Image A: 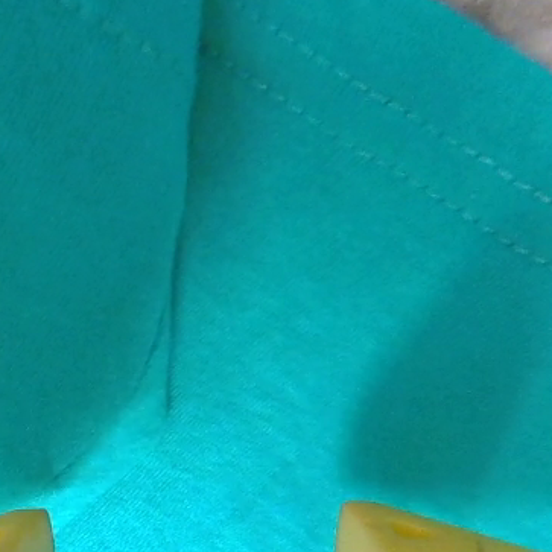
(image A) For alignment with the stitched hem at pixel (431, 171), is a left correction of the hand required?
No
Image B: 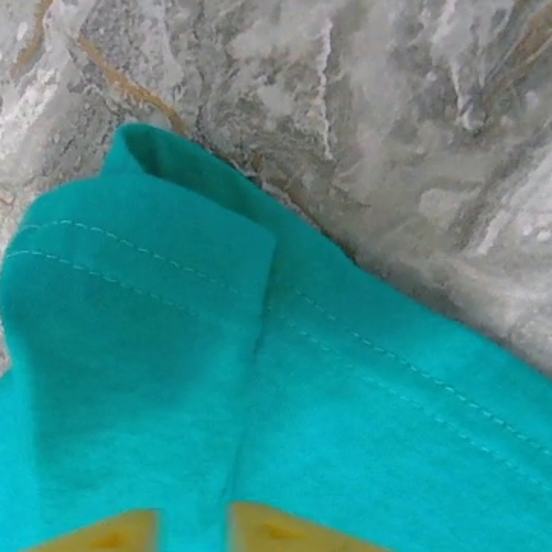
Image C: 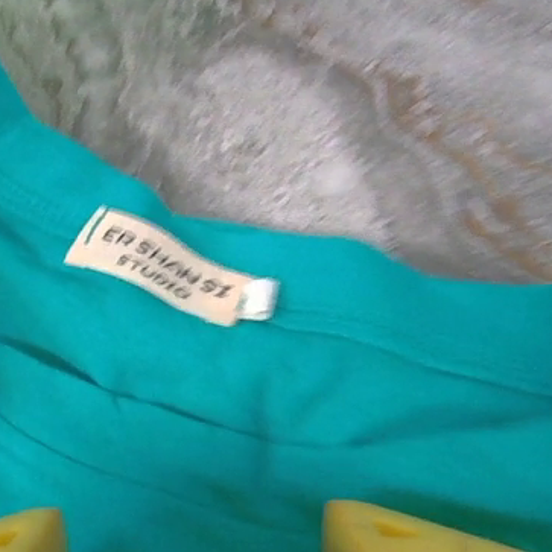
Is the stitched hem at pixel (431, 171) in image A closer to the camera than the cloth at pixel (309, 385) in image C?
Yes
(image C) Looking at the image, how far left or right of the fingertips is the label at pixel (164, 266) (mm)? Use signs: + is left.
6
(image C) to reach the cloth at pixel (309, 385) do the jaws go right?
Yes
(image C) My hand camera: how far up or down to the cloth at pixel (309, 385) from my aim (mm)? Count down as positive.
-9
